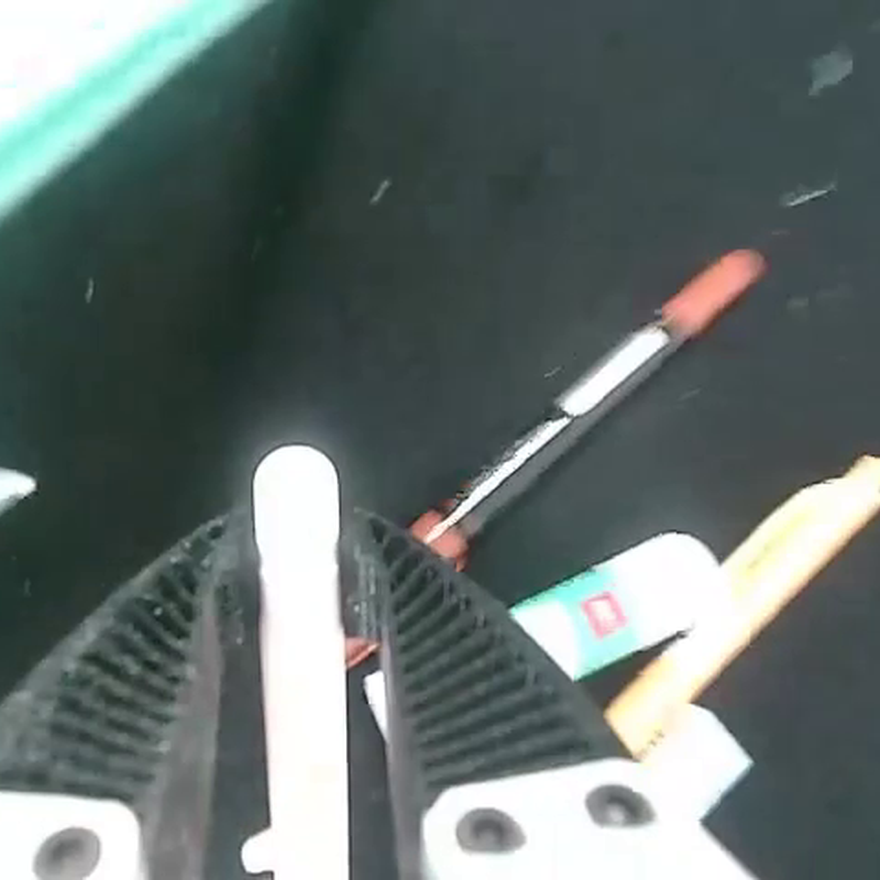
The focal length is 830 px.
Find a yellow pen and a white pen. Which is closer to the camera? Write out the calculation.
Yellow pen: at (754, 587), depth ≈ 20.4 cm
White pen: at (297, 607), depth ≈ 12.3 cm
Depths: 12.3 < 20.4
Closer to the camera: white pen
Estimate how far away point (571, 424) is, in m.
0.203
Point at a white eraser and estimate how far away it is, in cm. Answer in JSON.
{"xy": [616, 607], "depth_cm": 18.7}
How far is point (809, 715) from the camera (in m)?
0.209
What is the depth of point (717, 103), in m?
0.219
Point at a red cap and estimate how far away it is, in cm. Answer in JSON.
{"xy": [714, 292], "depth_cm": 21.2}
